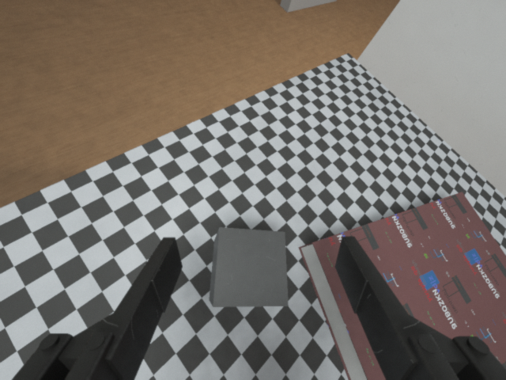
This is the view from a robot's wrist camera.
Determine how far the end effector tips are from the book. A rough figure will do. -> About 7 in
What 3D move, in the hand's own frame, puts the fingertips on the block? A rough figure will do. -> 0 in to the left; 1 in down; 1 in forward
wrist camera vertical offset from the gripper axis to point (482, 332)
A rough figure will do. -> 5 in down
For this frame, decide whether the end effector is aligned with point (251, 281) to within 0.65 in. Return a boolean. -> False
